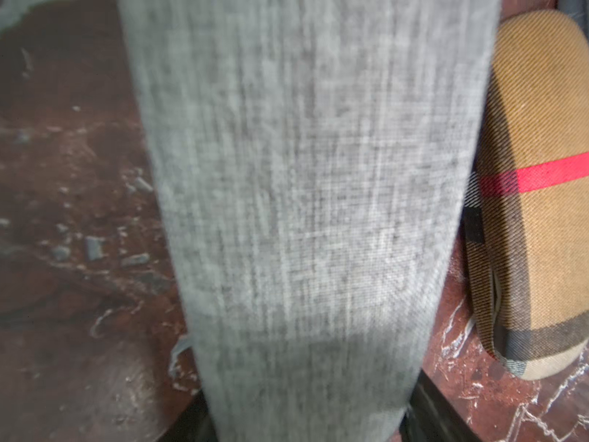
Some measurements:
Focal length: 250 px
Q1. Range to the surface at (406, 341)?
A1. 62 millimeters

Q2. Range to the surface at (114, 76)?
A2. 83 millimeters

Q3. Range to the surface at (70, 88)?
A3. 81 millimeters

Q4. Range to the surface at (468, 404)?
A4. 142 millimeters

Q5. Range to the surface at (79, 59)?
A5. 81 millimeters

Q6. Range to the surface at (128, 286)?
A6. 90 millimeters

